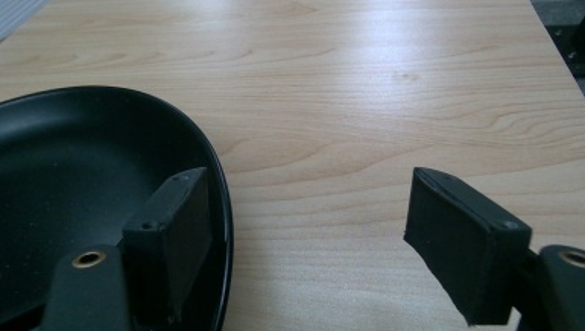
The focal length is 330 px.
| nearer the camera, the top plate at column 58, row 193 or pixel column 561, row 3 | The top plate at column 58, row 193. |
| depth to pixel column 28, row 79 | 28 cm. |
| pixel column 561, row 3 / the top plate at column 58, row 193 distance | 189 cm. |
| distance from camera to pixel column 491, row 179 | 17 cm. |
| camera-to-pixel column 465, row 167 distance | 18 cm. |
